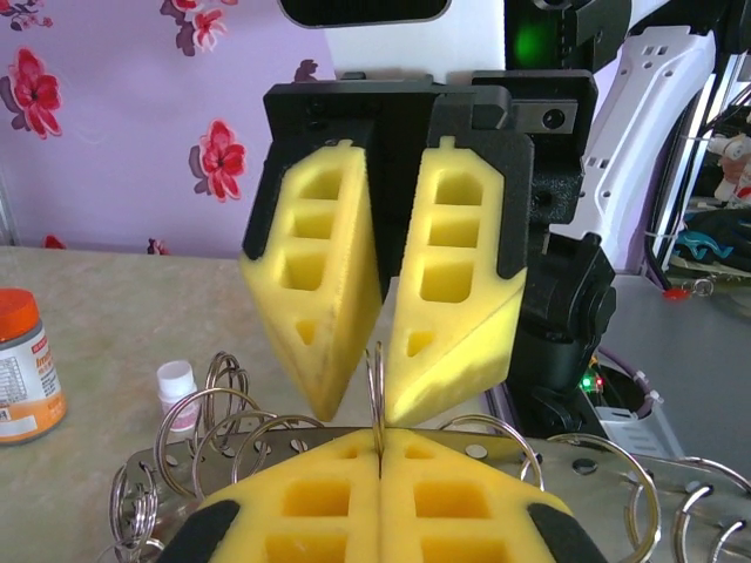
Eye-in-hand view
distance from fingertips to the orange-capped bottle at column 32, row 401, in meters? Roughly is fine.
~0.36 meters.
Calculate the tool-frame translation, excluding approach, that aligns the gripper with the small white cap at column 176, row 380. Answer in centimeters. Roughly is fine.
16 centimeters to the left and 17 centimeters down.
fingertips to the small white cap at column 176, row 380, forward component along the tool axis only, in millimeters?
~198 millimeters.
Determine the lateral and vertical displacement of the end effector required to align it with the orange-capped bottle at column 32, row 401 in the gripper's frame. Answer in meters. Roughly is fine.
0.26 meters to the left and 0.17 meters down.
